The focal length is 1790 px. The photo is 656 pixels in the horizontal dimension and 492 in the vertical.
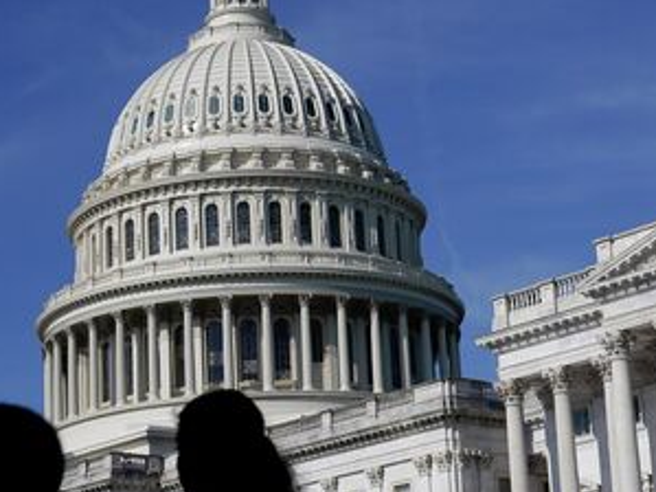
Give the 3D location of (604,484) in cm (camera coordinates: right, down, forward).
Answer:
(1075, 927, 6906)

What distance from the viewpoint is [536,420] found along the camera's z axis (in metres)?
77.1

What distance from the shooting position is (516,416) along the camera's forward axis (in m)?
70.2

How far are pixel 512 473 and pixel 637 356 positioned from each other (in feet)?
24.1

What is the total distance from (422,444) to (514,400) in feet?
28.3

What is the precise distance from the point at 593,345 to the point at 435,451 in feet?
40.8

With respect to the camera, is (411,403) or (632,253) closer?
(632,253)

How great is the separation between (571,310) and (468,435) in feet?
36.6

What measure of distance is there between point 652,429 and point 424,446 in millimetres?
13667

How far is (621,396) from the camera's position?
63521 mm

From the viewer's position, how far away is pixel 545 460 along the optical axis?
77.5 metres

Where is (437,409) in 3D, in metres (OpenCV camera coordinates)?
(4.75, 7.09, 77.38)

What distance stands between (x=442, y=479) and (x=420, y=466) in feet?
4.40

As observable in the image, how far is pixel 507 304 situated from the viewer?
237 feet

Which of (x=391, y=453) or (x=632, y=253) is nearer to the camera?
(x=632, y=253)

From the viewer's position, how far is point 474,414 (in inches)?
3057

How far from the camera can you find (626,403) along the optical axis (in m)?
63.4

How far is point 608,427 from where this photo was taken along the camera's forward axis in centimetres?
6584

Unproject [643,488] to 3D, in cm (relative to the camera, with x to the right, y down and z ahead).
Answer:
(1215, 934, 6822)

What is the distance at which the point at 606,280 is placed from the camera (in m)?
64.3
